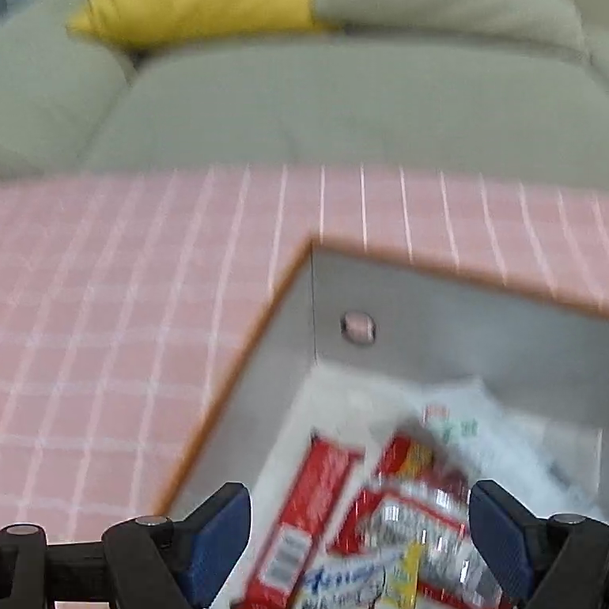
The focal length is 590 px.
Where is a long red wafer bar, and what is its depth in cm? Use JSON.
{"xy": [309, 504], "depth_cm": 32.8}
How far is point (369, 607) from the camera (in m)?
0.239
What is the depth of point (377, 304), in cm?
35.4
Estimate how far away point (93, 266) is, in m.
0.471
